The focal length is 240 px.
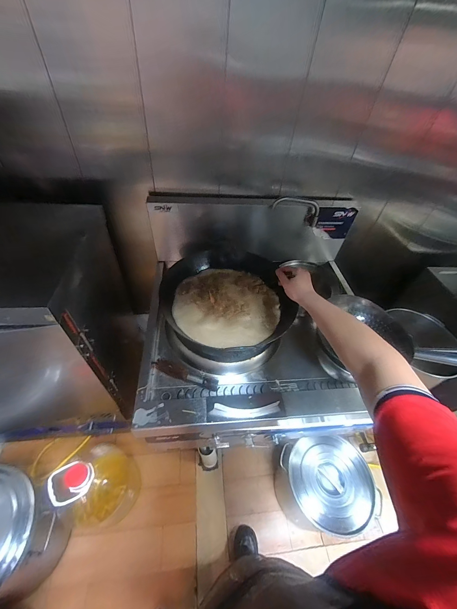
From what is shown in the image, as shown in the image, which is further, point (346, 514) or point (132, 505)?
point (132, 505)

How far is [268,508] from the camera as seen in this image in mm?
1252

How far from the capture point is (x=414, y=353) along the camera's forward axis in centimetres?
78.0

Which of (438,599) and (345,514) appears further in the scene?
(345,514)

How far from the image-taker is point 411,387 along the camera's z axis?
0.32 meters

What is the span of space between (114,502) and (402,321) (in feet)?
5.15

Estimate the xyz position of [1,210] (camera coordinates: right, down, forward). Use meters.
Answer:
(-0.770, -0.321, 0.827)

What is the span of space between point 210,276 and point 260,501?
119.7 cm

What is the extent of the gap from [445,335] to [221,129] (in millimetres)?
1360

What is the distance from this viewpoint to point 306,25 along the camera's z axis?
2.312 ft

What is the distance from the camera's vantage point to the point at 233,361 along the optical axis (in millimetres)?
856

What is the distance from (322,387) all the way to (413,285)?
103.8 cm

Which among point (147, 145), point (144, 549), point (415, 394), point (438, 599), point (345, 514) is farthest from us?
point (144, 549)

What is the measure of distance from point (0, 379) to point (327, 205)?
175.7 centimetres

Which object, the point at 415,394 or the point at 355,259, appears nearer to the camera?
the point at 415,394

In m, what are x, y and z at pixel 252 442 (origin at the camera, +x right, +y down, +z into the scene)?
(0.084, 0.488, 0.863)

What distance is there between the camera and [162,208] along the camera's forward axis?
986 mm

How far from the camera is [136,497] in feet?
4.00

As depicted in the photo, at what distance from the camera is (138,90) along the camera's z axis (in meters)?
0.78

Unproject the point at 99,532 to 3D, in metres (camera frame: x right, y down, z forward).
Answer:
(-0.588, 1.038, 1.106)

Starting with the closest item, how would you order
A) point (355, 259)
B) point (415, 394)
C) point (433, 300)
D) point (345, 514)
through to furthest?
point (415, 394) < point (345, 514) < point (433, 300) < point (355, 259)

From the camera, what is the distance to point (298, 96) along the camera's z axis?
821mm

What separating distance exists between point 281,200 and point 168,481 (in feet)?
4.90
